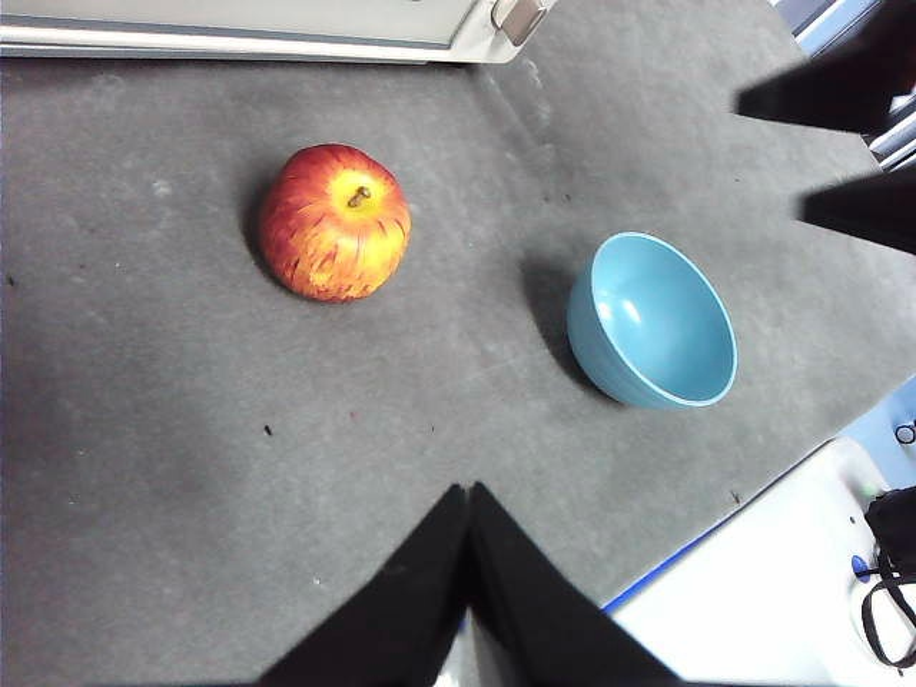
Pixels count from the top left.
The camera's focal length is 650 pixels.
gripper to the blue bowl seen at 654,322: go left or go right?
[A] left
[B] right
Answer: [B]
remaining TCP advance to the blue bowl seen at 654,322?
[A] 34.4 centimetres
[B] 23.1 centimetres
Answer: [A]
